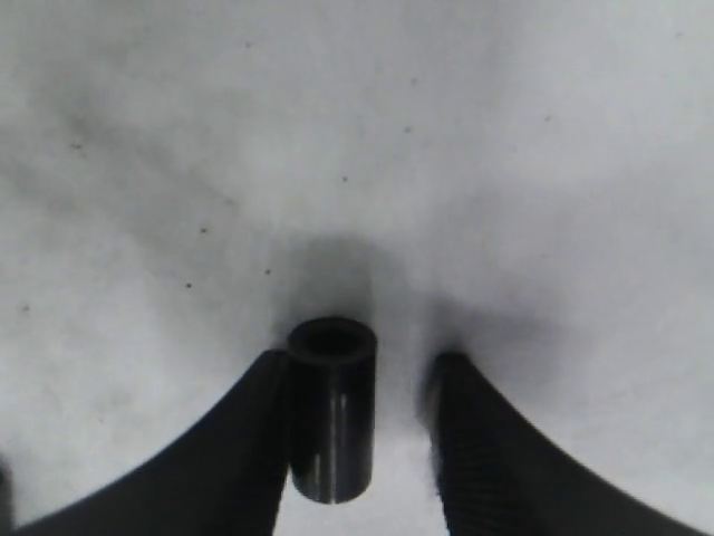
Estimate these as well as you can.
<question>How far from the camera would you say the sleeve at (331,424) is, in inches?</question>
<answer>Approximately 3.8 in.</answer>
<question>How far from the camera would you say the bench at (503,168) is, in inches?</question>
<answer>Approximately 3.6 in.</answer>
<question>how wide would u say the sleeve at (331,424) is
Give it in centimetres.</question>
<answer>Approximately 1.5 cm.</answer>
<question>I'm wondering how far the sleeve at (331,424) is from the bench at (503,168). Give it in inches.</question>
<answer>I'd say 2.1 in.</answer>
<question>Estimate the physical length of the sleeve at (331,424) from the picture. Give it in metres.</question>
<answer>That's around 0.033 m.</answer>
